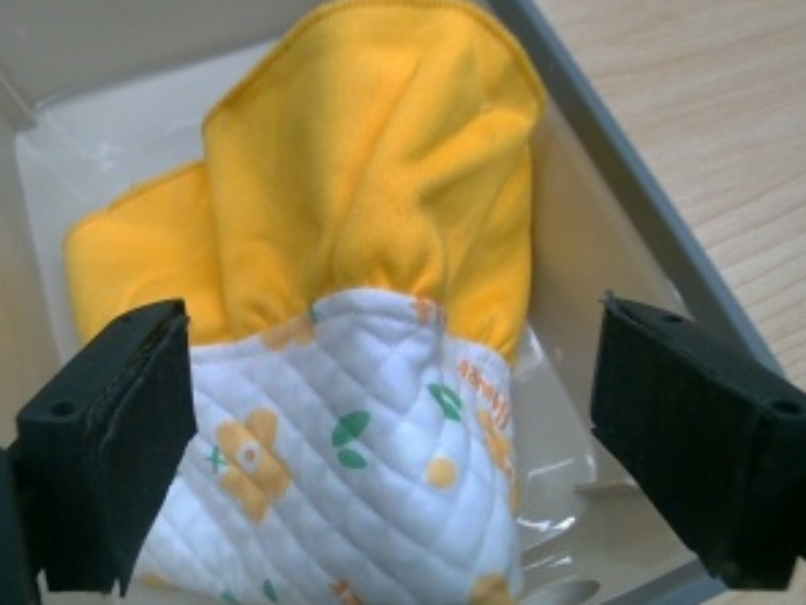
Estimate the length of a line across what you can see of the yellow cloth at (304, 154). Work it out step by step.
Physical size ≈ 7.9 cm
Endpoints: (296, 317), (311, 15)
Size in pixels = √((311 - 296)² + (317 - 15)²) = 302 px
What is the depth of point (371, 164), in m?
0.14
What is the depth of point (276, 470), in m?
0.16
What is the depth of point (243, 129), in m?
0.18
